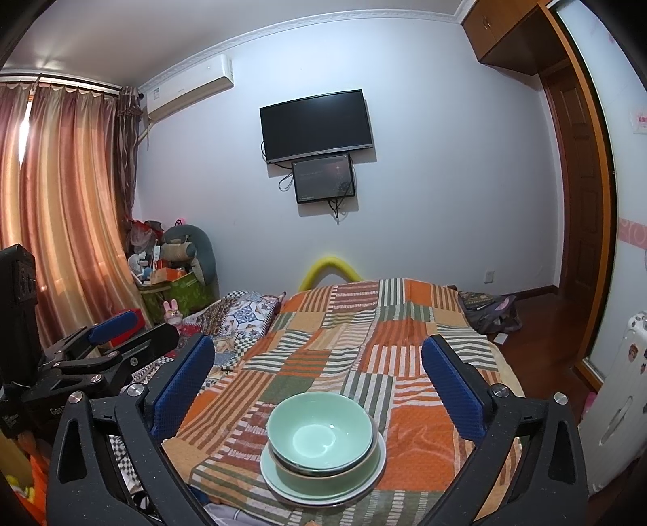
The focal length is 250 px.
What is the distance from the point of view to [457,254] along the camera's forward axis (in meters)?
1.618

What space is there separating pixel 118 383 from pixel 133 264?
2.018m

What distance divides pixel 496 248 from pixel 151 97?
310.3 cm

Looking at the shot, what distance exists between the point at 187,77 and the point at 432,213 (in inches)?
85.42

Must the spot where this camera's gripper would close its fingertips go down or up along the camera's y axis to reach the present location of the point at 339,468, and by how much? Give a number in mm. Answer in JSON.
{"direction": "down", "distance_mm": 200}

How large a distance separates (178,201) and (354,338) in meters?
1.837

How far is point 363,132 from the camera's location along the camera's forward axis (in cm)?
141.8

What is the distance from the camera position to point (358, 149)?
1510 millimetres

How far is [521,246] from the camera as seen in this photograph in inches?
59.52

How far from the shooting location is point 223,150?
1.639 m

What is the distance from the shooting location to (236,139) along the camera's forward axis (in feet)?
5.260

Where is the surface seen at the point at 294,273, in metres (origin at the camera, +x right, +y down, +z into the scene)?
(-0.160, 0.035, 1.825)

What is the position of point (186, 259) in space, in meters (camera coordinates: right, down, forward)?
(-0.975, -0.067, 1.696)

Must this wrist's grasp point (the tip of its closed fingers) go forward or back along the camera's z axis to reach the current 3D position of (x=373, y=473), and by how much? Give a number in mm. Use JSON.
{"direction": "forward", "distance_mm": 118}

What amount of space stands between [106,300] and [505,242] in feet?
9.761

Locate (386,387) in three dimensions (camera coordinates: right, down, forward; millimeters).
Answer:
(142, 240, 456)

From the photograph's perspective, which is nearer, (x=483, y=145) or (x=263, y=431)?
(x=263, y=431)

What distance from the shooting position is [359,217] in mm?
1648

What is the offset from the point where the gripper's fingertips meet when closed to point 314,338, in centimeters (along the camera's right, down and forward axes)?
(-0.8, 18.4, 65.0)

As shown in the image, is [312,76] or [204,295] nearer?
[312,76]

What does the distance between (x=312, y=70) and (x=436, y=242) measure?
1.535 m

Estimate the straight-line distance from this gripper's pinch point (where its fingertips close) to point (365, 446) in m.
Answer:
0.240

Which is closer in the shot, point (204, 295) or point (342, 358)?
point (342, 358)

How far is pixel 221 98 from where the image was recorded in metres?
1.518

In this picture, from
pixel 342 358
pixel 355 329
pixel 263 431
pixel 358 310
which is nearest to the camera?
pixel 263 431

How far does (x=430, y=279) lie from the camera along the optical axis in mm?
1699

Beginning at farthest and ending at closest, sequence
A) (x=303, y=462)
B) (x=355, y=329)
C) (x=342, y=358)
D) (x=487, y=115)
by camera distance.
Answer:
(x=487, y=115) > (x=355, y=329) > (x=342, y=358) > (x=303, y=462)
